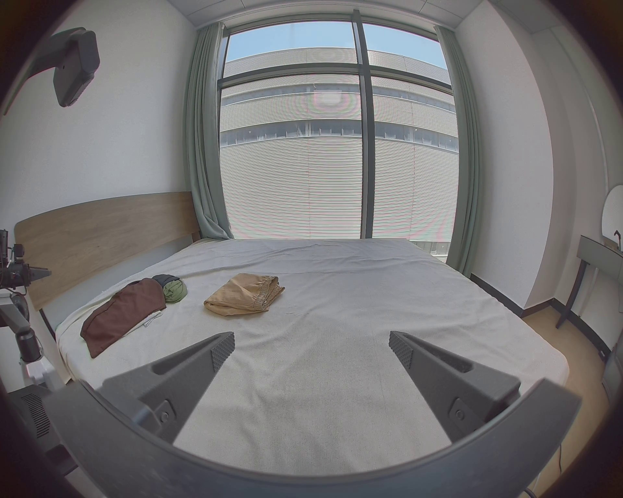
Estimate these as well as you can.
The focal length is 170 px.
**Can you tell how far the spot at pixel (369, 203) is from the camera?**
139 cm

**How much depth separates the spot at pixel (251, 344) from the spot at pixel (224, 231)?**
106 cm

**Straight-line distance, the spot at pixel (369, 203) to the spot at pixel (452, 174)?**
94 cm

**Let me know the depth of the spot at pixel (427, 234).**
144 cm

